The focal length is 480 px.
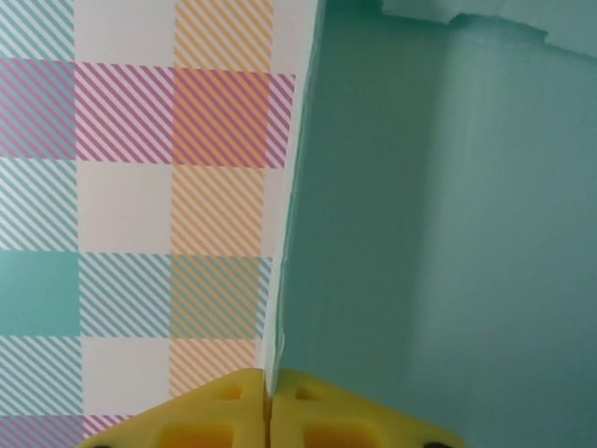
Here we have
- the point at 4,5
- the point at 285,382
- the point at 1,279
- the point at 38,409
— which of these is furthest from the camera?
the point at 38,409

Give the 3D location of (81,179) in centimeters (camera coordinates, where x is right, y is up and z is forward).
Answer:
(-20.2, 4.1, 42.9)

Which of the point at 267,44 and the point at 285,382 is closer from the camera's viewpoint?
the point at 285,382

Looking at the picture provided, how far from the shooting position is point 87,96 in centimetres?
41.4

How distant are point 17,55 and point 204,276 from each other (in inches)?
10.36

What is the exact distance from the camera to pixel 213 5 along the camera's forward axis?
1.358ft

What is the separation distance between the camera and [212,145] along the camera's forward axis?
0.440 meters

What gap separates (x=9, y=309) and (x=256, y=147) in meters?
0.289

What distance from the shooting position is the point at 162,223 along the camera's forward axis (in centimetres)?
44.9

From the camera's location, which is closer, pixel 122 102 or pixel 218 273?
pixel 122 102

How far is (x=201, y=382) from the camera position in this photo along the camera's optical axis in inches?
19.27

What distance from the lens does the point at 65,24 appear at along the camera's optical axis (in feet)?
1.308

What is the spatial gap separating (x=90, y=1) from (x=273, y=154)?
0.210 metres

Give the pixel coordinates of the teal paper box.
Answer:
(464, 227)

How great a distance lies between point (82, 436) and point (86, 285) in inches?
6.63

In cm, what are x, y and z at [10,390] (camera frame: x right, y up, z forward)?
(-29.3, -17.0, 46.2)

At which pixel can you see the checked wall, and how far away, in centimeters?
[89,167], 42.7 centimeters

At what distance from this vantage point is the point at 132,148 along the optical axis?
16.91 inches

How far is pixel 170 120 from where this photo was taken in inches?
16.90
